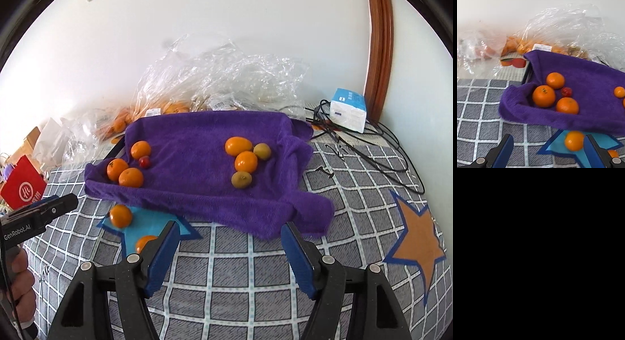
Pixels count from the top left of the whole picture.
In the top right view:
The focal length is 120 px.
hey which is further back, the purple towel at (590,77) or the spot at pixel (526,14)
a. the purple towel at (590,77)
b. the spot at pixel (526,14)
b
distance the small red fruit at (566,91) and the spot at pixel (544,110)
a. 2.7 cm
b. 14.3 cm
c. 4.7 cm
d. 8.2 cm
d
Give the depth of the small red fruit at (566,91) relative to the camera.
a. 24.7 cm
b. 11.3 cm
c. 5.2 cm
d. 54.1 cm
a
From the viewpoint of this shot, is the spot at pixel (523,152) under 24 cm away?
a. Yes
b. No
a
